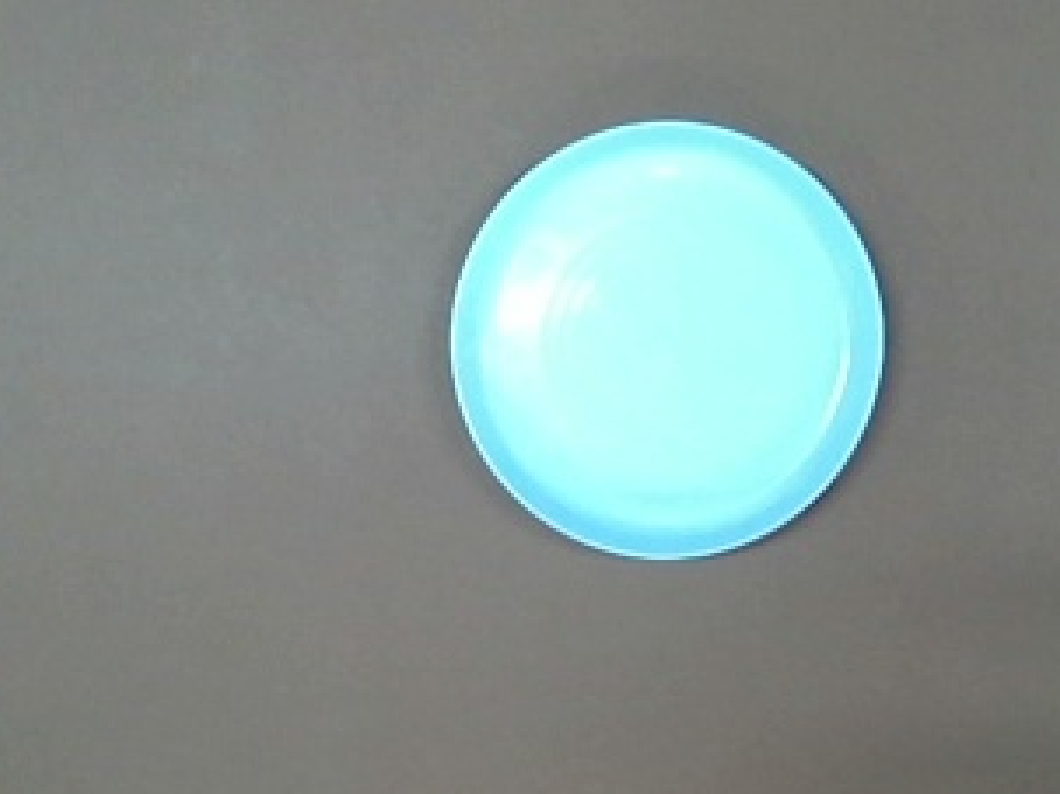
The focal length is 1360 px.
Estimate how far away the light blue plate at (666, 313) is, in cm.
58.1
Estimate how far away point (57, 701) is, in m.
0.637
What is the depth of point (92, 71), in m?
0.598
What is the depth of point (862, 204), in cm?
58.5
